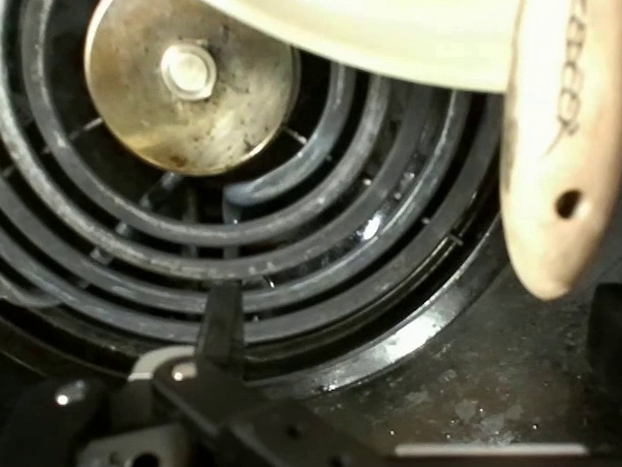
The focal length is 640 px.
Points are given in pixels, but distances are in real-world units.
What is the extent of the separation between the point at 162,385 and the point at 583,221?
8.5 centimetres

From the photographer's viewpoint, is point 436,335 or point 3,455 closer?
point 3,455

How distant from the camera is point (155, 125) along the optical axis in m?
0.189

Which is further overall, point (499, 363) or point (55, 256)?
point (499, 363)

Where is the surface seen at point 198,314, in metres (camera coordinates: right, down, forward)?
(-0.038, 0.027, 0.215)

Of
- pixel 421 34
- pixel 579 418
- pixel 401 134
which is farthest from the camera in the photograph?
pixel 579 418

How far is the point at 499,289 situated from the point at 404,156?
6.4cm

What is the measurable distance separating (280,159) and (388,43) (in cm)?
6.5

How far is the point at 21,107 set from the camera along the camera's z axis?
18.9cm

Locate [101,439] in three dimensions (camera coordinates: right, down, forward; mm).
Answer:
(-33, 33, 101)

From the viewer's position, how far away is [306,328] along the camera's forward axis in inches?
8.41

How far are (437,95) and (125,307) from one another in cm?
12.0

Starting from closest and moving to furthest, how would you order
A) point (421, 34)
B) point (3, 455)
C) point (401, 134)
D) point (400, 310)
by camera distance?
point (3, 455)
point (421, 34)
point (401, 134)
point (400, 310)

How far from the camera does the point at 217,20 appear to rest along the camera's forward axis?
18.1cm

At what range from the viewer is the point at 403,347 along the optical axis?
22.7 centimetres

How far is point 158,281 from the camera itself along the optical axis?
0.687 ft

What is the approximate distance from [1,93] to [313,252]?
103 millimetres

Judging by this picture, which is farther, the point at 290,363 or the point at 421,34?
the point at 290,363

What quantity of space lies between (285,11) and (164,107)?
0.061 m

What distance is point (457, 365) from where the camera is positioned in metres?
0.234

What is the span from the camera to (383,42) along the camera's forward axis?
0.474 ft

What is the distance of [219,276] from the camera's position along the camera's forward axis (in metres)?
0.205

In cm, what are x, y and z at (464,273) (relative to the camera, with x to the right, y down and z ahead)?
(5.2, 1.4, 21.8)
